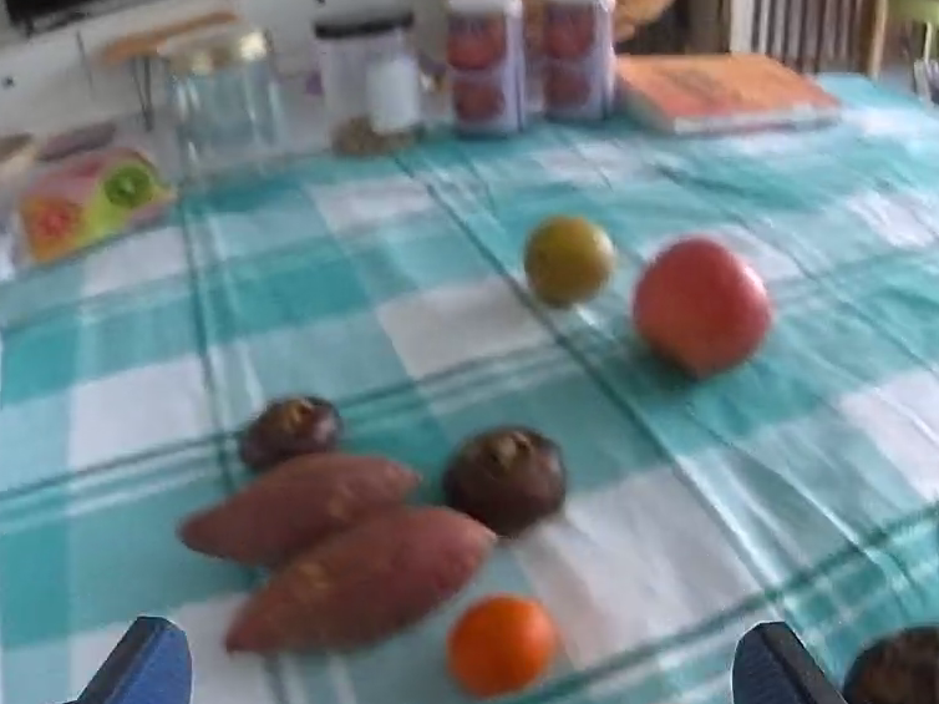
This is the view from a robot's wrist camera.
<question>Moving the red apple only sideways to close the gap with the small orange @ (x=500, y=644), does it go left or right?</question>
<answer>left</answer>
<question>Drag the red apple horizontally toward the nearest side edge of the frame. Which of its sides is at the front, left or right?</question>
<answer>right</answer>
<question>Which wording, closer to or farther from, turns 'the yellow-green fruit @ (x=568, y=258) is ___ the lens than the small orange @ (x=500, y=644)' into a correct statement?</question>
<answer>farther from</answer>
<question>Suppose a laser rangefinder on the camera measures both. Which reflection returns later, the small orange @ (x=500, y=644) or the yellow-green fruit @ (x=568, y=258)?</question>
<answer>the yellow-green fruit</answer>
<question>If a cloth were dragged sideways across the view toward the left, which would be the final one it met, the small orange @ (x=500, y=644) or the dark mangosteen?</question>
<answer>the dark mangosteen</answer>
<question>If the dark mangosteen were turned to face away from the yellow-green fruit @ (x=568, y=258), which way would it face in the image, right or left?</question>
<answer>left</answer>
